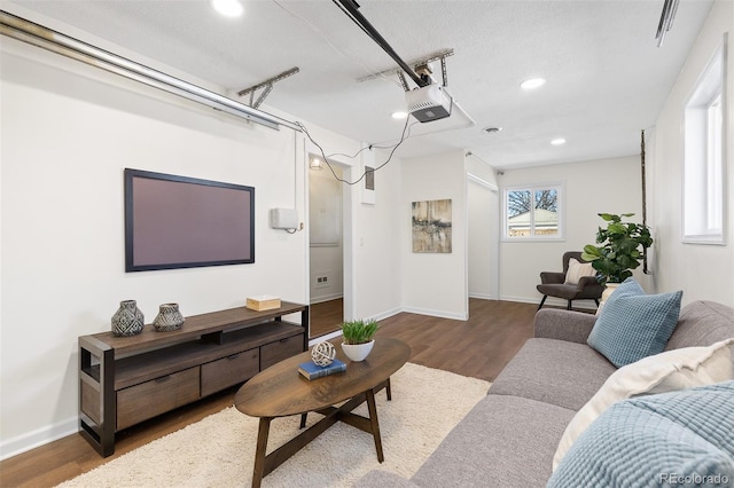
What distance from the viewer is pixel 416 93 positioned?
7.75 ft

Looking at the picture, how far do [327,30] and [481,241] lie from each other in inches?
208

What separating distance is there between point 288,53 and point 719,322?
106 inches

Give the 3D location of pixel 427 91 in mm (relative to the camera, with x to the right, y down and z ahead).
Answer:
(417, -1060, 2326)

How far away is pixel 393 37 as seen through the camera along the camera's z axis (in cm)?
212

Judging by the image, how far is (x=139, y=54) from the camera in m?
2.33

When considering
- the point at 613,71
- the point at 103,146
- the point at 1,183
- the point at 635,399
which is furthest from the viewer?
the point at 613,71

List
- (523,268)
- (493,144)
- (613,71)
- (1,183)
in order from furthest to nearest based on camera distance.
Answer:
(523,268) → (493,144) → (613,71) → (1,183)

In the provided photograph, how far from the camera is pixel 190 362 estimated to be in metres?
2.18

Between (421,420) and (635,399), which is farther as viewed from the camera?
(421,420)

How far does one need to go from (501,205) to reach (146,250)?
5.74 meters

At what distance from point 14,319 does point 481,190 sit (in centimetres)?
651

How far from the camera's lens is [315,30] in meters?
2.05

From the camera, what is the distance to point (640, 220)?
5.15m

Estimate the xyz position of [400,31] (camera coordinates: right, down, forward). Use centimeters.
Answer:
(21, -131, 206)

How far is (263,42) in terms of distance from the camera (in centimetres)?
218

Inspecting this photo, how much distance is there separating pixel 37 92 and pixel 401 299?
455 cm

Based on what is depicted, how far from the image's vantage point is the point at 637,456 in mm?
474

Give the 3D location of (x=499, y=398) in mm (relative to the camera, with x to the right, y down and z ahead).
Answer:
(593, 690, 1503)

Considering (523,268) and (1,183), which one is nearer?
(1,183)

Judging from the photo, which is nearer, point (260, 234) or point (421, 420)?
point (421, 420)

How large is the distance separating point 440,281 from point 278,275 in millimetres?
2620

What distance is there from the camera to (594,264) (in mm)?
3828
